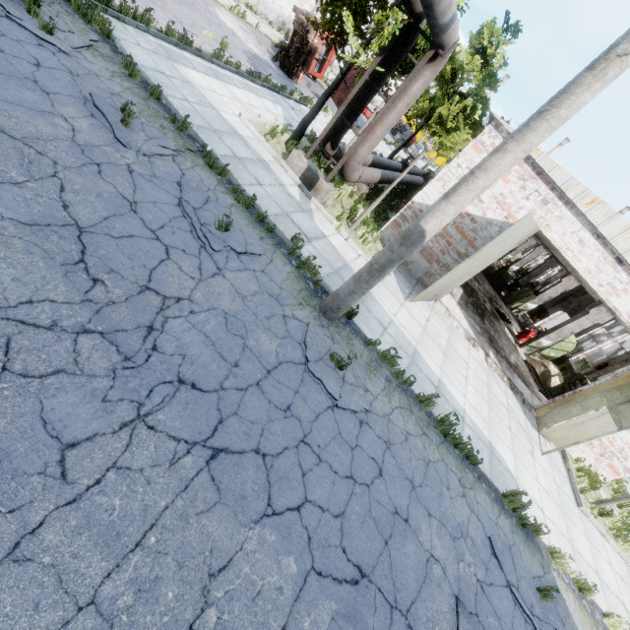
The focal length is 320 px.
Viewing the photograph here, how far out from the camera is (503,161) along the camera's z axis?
4.46 metres

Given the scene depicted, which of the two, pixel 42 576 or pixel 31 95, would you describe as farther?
pixel 31 95

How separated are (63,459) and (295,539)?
99.4 inches

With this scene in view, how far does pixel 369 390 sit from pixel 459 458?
270cm

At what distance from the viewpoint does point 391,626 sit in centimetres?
374

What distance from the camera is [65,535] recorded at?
8.16 feet

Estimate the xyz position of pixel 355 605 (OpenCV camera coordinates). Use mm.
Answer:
(469, 3337, 3613)

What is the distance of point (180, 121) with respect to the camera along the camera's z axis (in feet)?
23.2

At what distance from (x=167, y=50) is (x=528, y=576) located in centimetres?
1583

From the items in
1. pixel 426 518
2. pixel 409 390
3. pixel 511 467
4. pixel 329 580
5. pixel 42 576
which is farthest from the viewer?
pixel 511 467

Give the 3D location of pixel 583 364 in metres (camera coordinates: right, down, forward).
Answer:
(24.03, 4.45, 28.22)

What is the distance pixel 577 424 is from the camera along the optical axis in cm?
1024

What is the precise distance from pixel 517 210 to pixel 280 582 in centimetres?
1149

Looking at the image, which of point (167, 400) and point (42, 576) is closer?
point (42, 576)

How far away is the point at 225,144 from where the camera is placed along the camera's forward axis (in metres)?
8.38

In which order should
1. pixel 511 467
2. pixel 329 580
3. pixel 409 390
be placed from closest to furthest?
pixel 329 580 → pixel 409 390 → pixel 511 467

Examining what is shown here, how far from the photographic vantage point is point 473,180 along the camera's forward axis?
4680 millimetres

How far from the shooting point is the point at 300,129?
11031mm

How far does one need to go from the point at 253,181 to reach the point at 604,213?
393 inches

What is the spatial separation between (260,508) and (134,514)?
1.30m

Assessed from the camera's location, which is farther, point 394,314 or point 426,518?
point 394,314

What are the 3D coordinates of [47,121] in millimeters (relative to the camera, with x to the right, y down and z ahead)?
(-4110, -2974, 4844)

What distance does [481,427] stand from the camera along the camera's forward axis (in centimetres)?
841
